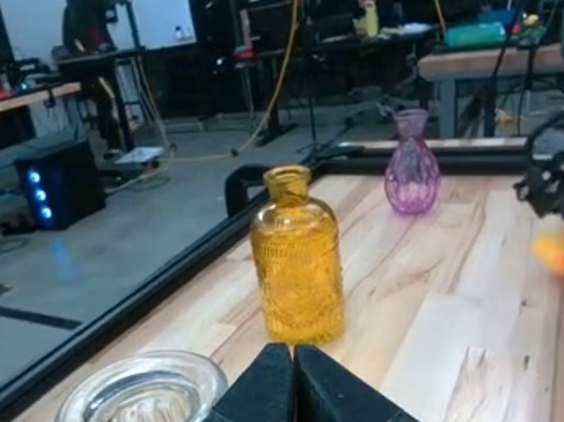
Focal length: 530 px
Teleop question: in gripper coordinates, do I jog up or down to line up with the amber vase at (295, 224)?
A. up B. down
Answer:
B
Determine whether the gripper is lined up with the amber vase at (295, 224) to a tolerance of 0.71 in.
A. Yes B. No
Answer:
B
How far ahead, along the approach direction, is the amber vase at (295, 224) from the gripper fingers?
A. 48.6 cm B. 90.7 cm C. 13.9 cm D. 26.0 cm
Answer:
D
